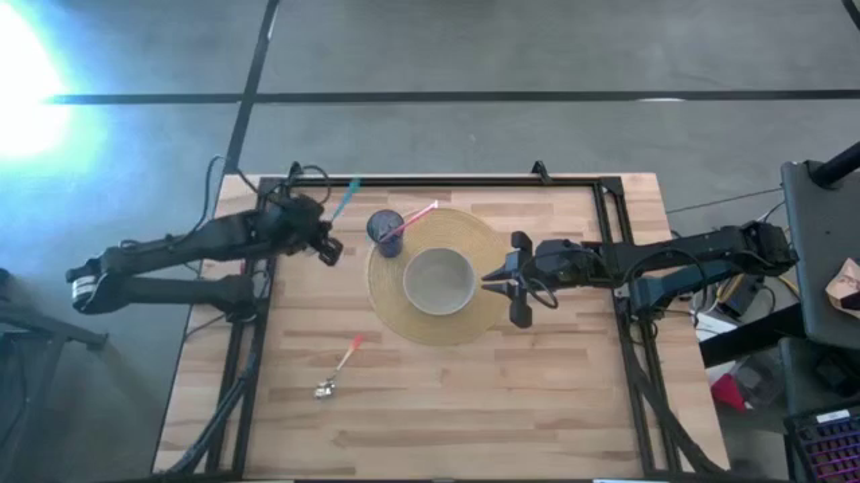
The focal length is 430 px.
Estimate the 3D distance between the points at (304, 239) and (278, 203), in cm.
10.6
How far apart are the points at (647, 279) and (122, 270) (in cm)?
97.1
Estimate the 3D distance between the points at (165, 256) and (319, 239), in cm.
28.0
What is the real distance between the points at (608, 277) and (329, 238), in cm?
52.8
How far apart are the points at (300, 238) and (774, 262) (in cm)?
82.3
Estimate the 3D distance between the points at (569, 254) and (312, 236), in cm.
50.0
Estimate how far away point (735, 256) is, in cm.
67.7
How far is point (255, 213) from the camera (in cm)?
77.1
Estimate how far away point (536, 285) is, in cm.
80.7
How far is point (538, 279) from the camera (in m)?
0.79
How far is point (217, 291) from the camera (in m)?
0.88
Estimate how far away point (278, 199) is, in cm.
89.5
